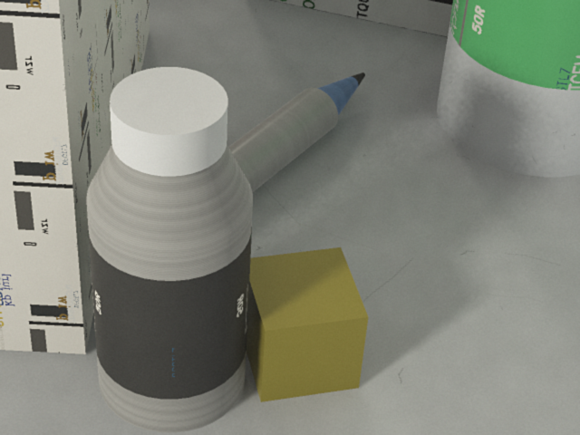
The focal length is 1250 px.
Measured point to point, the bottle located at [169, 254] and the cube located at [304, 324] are 5.7 centimetres apart.
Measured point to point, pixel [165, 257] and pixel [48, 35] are 6.4 centimetres apart.
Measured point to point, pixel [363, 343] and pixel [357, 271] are 5.7 centimetres apart.
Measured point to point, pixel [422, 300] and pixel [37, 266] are 13.0 centimetres apart.
